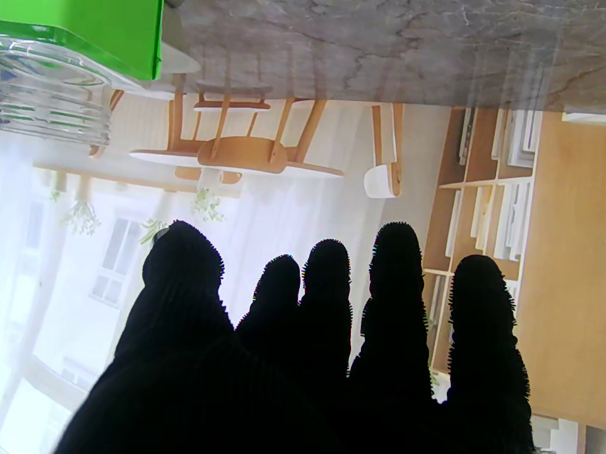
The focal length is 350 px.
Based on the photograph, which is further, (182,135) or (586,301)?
(182,135)

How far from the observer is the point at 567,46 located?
26.7 centimetres

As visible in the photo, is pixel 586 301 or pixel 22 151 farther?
pixel 22 151

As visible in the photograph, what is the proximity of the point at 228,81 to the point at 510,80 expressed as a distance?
0.368m

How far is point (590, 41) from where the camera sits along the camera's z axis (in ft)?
0.832

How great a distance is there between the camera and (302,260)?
19.25 inches

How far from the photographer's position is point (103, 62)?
0.138m

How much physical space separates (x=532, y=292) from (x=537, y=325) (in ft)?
0.118

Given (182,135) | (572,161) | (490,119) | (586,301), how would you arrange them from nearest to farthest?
1. (586,301)
2. (572,161)
3. (490,119)
4. (182,135)

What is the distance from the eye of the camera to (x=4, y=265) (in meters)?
0.724

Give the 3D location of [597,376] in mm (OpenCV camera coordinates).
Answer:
(319, 161, 354)

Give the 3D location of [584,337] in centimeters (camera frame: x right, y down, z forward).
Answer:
(30.8, 12.0, 36.0)

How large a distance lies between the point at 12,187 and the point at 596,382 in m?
1.018

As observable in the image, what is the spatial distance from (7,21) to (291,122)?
0.446m

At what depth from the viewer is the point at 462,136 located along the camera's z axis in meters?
0.452

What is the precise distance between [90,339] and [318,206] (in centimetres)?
46.6

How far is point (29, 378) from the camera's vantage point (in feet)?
2.123

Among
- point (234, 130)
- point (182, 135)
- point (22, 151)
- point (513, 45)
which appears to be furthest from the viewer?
point (22, 151)

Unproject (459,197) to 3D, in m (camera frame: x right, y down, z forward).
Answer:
(0.201, -0.038, 0.435)

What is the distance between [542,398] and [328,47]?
0.441 m

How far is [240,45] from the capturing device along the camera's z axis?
0.371 metres

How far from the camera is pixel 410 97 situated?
0.455 m

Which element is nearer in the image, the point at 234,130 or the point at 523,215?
the point at 523,215
